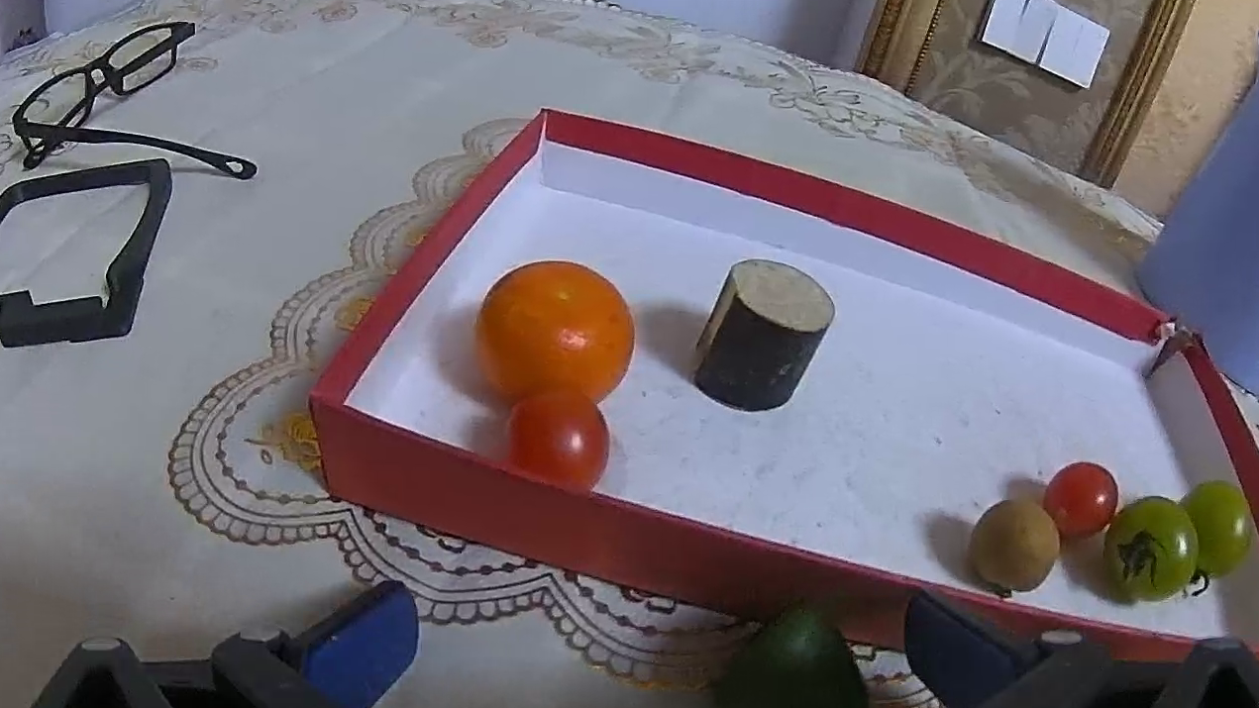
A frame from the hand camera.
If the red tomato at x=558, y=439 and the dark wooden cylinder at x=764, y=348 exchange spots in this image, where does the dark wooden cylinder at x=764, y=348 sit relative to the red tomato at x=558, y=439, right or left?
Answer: left
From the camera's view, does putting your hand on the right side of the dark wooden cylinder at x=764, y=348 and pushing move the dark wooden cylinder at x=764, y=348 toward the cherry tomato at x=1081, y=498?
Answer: no
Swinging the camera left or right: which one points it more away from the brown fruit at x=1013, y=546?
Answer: left
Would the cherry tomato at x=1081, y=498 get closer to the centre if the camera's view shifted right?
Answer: yes
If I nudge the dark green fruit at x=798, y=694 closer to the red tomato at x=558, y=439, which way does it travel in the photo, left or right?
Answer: left
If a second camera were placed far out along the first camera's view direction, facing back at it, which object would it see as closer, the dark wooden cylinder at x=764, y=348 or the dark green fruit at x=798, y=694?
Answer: the dark wooden cylinder
